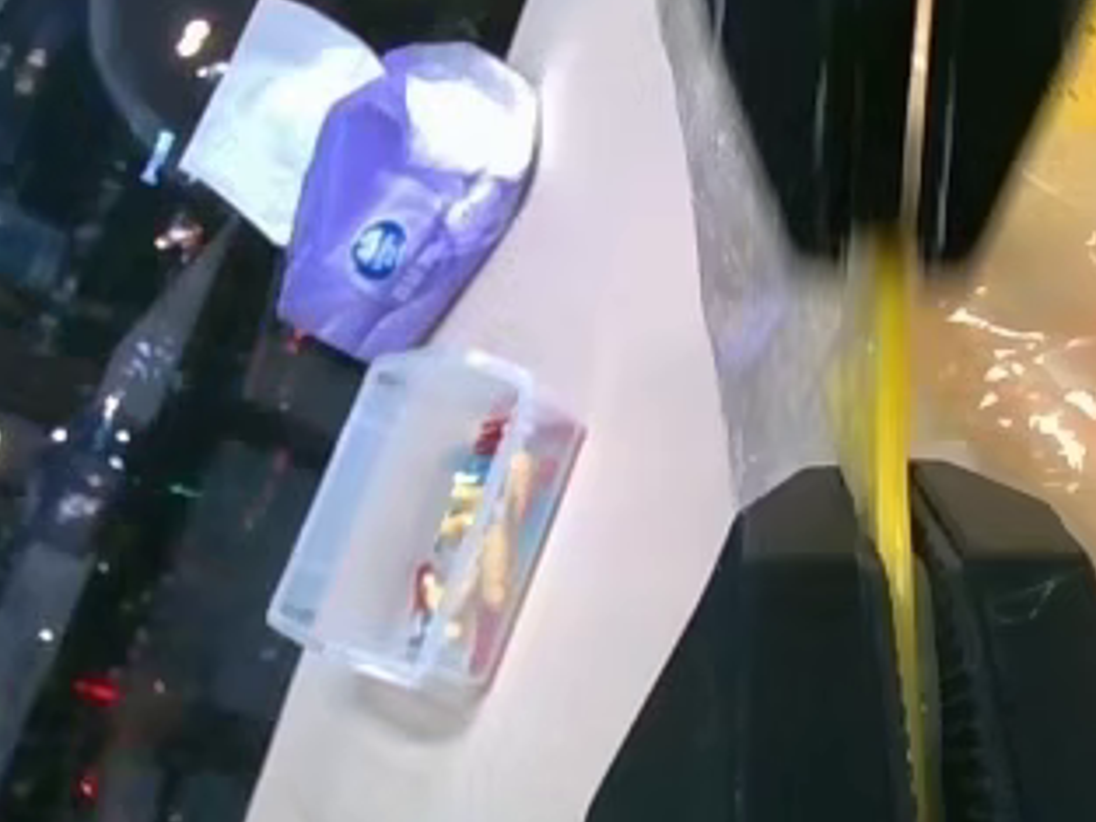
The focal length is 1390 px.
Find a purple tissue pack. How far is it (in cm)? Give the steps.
Location: (418, 173)
Edges: (330, 344), (478, 50)
Apparent size = sqrt((478 - 330)^2 + (344 - 50)^2) = 329 px
Actual size: about 13.4 cm
Distance = focal length * actual size / apparent size = 1390 * 13.4 / 329 = 56.6 cm
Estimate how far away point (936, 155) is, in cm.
8.5
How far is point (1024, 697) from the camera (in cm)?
6.7
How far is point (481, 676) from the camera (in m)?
0.39
